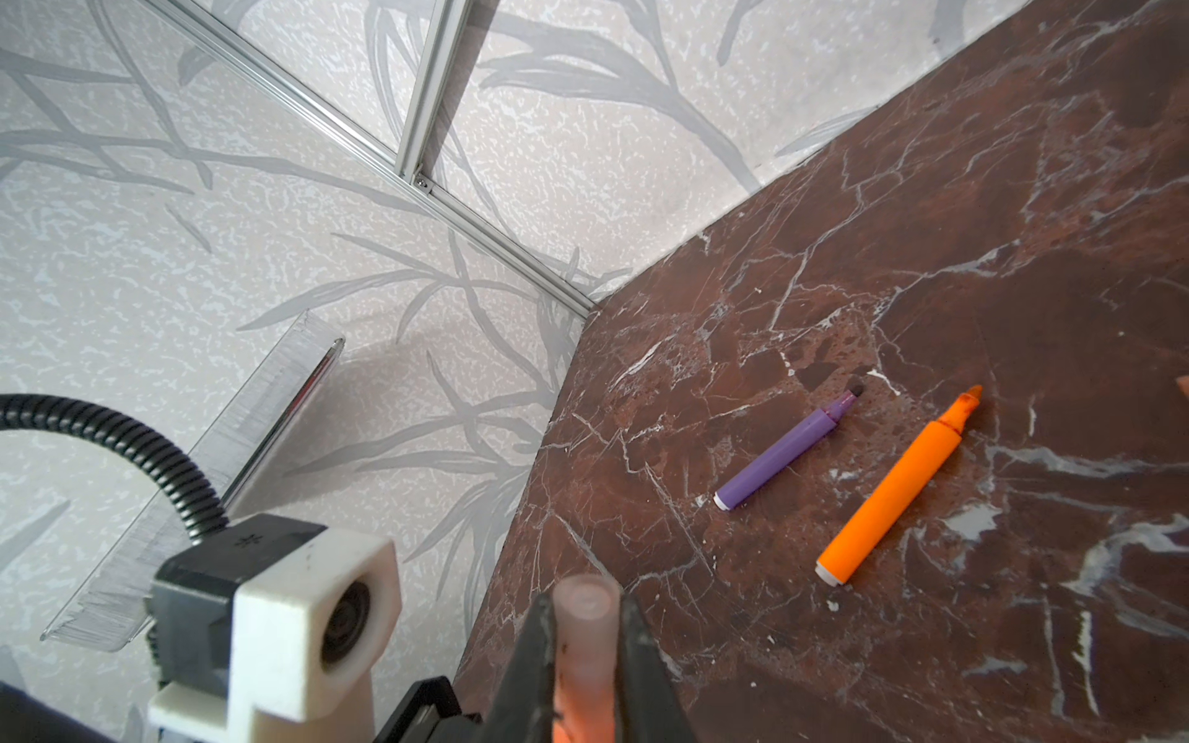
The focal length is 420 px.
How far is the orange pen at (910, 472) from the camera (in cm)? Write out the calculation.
Physical size ≈ 12.3 cm
Opposite edges: (824, 579), (981, 387)
Size in the image = √((981 - 824)² + (579 - 387)²) = 248 px
Depth = focal length × physical size / size in the image = 420 × 12.3 / 248 = 20.8 cm
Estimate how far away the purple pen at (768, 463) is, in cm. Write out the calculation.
Physical size ≈ 12.2 cm
Opposite edges: (717, 505), (863, 388)
Size in the image = √((863 - 717)² + (505 - 388)²) = 187 px
Depth = focal length × physical size / size in the image = 420 × 12.2 / 187 = 27.4 cm
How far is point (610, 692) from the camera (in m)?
0.083
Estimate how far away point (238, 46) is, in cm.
61.3
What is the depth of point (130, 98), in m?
0.561
